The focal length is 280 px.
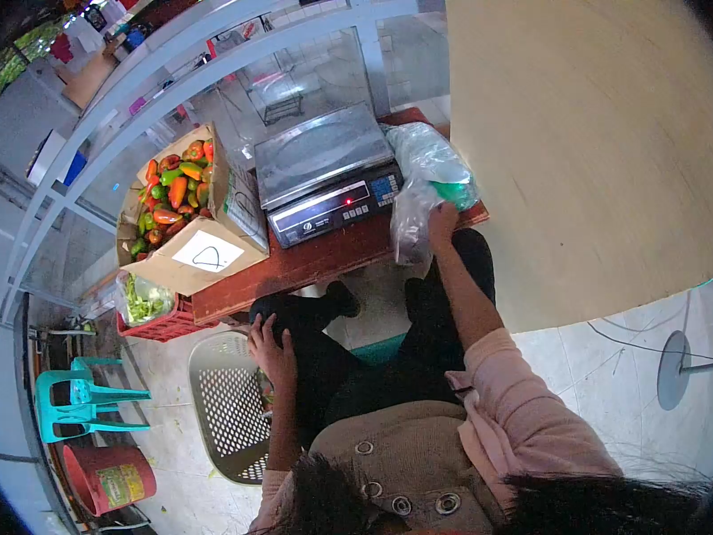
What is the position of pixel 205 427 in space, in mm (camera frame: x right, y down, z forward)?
(-452, 483, 628)

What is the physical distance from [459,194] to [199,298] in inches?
30.93

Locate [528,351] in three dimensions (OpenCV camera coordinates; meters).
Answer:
(0.664, 0.327, 0.873)

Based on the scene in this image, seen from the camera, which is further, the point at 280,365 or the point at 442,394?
the point at 280,365

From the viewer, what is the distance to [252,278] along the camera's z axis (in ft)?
2.288

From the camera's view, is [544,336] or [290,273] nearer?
[290,273]

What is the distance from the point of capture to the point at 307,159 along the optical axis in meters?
0.643

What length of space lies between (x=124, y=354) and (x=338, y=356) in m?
1.619

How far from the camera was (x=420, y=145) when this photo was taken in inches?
26.06

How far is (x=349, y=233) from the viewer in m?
0.667

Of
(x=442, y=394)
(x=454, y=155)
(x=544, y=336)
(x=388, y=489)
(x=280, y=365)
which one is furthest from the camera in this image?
(x=544, y=336)

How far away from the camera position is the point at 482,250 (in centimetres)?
54.5

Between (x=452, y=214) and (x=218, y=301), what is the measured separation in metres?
0.640

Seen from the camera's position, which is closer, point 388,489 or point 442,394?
point 388,489

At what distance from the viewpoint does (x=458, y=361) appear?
0.439m

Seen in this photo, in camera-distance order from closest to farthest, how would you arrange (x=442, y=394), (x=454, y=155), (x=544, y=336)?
(x=442, y=394) < (x=454, y=155) < (x=544, y=336)

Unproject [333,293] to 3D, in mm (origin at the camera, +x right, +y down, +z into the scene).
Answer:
(-84, 96, 1005)

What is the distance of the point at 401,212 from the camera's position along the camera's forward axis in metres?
0.570

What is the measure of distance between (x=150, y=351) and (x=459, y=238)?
5.290ft

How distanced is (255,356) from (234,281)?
0.270 m

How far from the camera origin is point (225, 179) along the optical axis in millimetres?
526

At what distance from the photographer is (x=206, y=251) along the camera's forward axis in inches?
21.76

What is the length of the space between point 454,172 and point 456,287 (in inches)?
13.19
